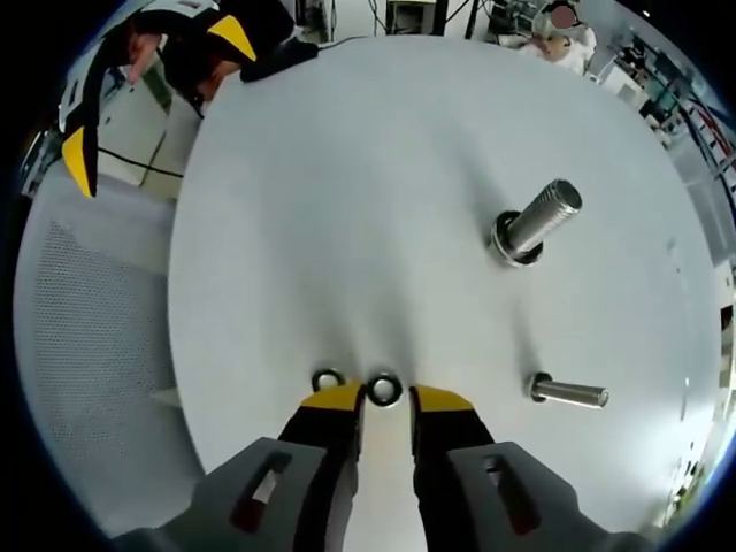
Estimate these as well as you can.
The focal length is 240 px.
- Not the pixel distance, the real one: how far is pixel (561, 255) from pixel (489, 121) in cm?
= 13.8
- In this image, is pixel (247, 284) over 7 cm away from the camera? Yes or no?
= yes
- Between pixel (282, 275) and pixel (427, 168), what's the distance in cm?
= 12.1
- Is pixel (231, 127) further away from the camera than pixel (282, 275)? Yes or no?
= yes
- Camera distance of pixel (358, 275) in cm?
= 13.8
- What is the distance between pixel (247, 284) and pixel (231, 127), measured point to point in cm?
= 18.0
